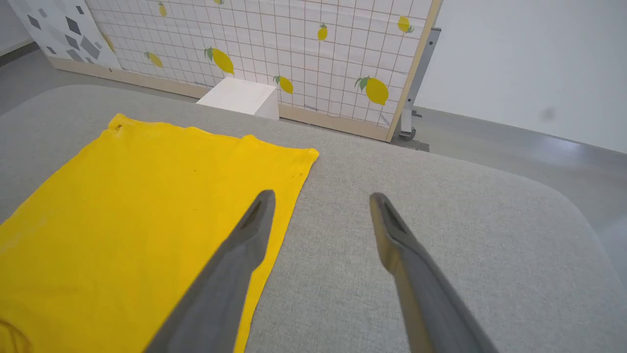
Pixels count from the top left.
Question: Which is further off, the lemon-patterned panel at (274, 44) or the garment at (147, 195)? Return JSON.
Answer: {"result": "lemon-patterned panel"}

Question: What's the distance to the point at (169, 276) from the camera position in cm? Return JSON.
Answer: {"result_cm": 24.3}

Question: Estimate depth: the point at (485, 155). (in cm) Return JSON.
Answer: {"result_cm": 94.6}

